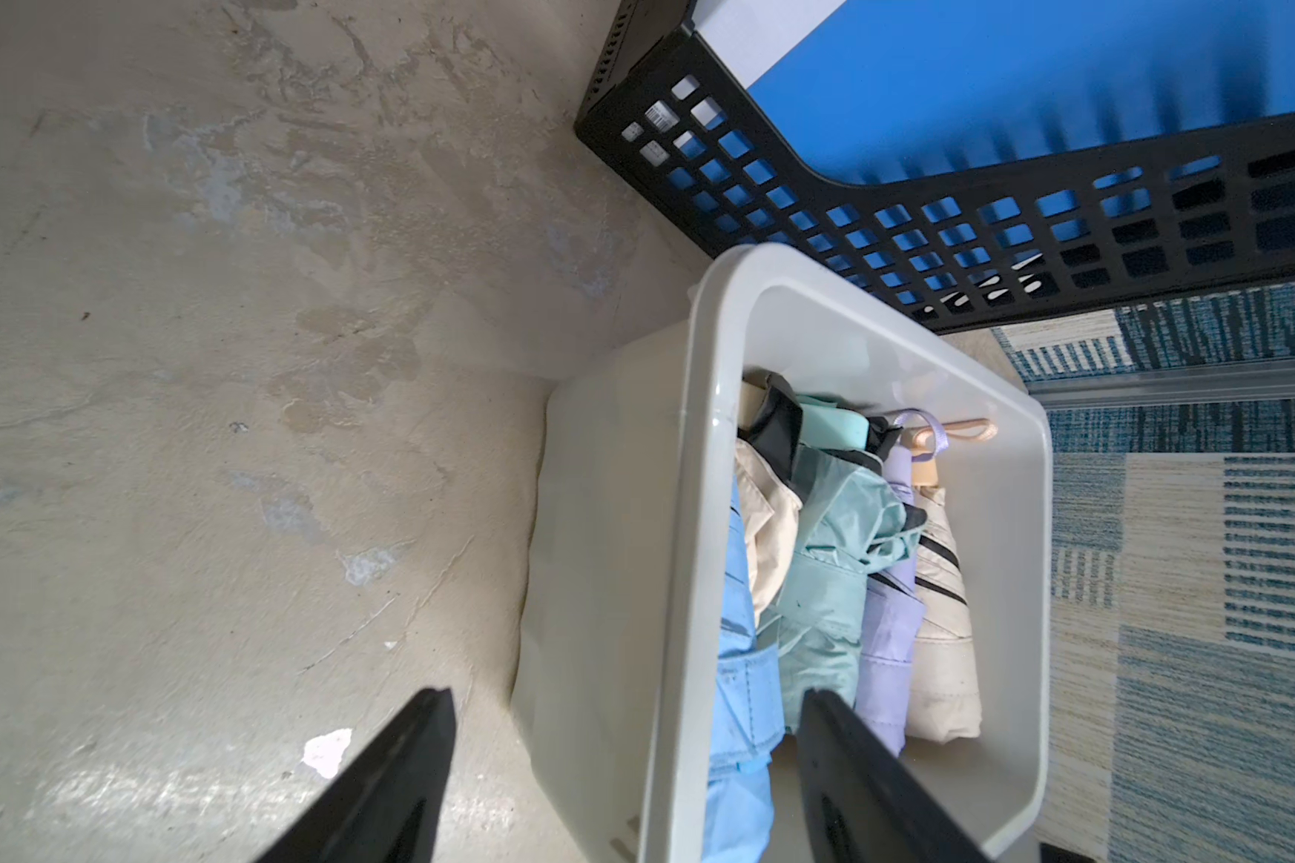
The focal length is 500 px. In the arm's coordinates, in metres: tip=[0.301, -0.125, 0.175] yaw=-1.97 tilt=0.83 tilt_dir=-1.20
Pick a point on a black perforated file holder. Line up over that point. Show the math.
Black perforated file holder: pixel (1200, 211)
Going straight down, the gripper lands at: (409, 577)
Gap right in the picture ~ 0.258 m
Gap up in the picture ~ 0.146 m
Picture right, in the arm's axes = (cos(yaw), sin(yaw)) = (cos(-1.97), sin(-1.97)) = (-0.389, -0.921)
Picture up, in the arm's axes = (-sin(yaw), cos(yaw)) = (0.921, -0.389)
Move = gap right * picture right + gap up * picture up = 0.258 * (-0.389, -0.921) + 0.146 * (0.921, -0.389) = (0.034, -0.294) m
New position = tip + move = (0.301, -0.125) + (0.034, -0.294) = (0.335, -0.419) m
Length of the move = sqrt(0.034**2 + (-0.294)**2) = 0.296 m
Lined up to begin with (within 0.02 m)? 0.296 >= 0.02, so no
